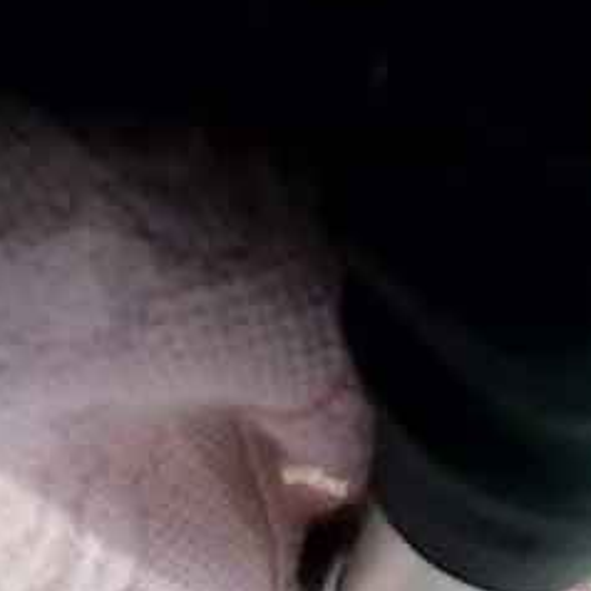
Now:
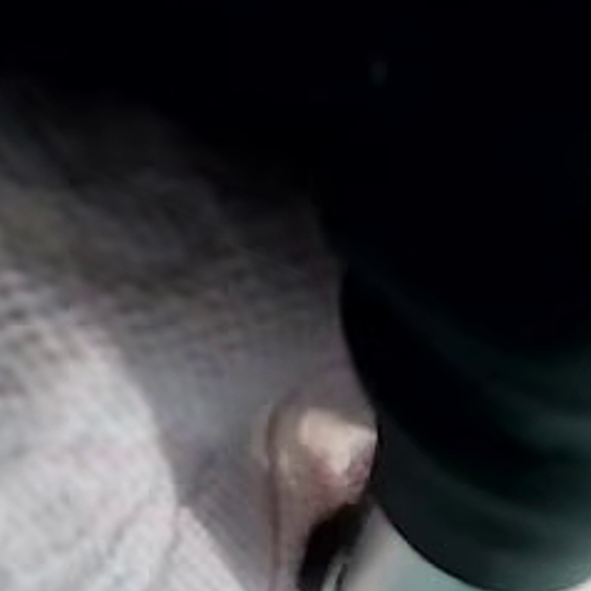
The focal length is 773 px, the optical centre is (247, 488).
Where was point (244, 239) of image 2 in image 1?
moved
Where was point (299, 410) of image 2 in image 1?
moved
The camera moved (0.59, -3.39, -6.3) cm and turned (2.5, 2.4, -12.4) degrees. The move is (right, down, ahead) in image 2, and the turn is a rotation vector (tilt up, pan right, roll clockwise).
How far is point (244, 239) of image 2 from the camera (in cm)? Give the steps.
Match in image 1: it moved, so can't triangulate
Estimated depth ~ 11.1 cm
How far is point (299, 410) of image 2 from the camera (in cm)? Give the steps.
Match in image 1: it moved, so can't triangulate
Estimated depth ~ 12.0 cm
